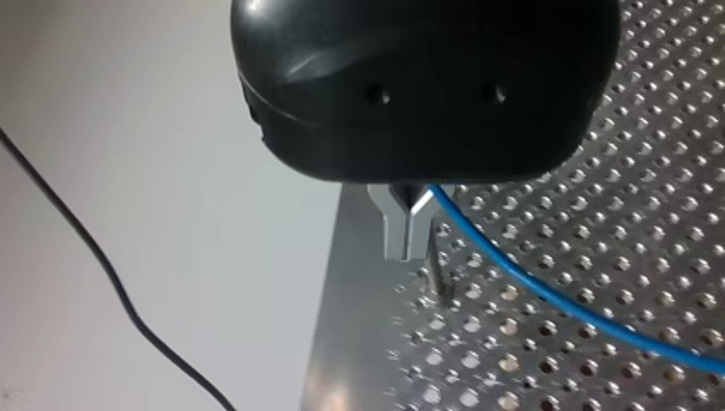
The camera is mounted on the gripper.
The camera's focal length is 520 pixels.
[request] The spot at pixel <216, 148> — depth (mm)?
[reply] It's about 414 millimeters away.
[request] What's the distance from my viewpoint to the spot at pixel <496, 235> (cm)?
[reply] Approximately 31.7 centimeters.
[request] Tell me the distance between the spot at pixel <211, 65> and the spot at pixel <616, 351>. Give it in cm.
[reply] 39.5 centimeters
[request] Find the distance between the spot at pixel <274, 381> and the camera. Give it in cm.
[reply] Roughly 30.7 centimeters.
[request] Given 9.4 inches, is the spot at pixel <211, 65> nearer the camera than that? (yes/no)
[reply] No
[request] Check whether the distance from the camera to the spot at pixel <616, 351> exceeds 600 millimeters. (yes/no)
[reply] No
